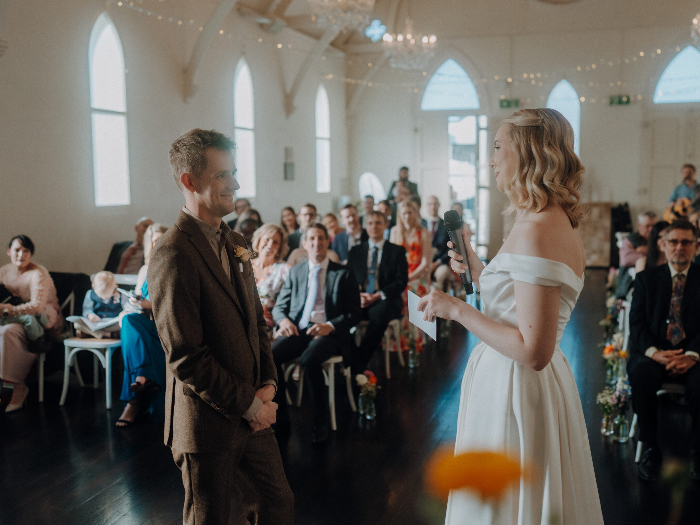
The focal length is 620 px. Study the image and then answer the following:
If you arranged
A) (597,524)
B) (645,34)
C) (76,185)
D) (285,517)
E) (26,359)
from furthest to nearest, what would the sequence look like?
(645,34), (76,185), (26,359), (285,517), (597,524)

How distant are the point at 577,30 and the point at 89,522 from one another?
1183 cm

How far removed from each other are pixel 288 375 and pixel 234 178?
10.8 feet

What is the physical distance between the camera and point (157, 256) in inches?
70.0

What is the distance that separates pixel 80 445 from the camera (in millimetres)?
3864

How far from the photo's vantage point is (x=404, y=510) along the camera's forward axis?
3008mm

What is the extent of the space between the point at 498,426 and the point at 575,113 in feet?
37.7

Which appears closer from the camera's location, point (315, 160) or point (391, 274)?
point (391, 274)

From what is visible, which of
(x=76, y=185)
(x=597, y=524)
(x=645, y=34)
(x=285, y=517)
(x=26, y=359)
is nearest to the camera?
(x=597, y=524)

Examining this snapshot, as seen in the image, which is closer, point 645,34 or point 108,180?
point 108,180

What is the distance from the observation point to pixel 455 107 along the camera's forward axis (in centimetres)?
1276

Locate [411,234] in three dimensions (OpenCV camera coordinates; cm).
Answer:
(61, -28, 608)

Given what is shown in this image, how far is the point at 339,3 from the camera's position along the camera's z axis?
7.16 meters

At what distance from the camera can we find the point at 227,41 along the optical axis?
30.7 feet

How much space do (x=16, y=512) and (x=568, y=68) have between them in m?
11.6

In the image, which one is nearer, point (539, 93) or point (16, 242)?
point (16, 242)

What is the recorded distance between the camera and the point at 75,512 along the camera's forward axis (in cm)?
303

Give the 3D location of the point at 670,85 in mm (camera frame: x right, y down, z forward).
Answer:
(5980, -3300, 11445)

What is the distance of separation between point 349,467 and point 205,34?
6615 millimetres

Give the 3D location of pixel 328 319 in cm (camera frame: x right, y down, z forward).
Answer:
(-15, 39, 428)

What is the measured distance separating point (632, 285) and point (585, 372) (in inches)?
38.1

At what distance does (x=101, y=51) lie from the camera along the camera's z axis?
7.24 m

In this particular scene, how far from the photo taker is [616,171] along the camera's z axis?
11.8 metres
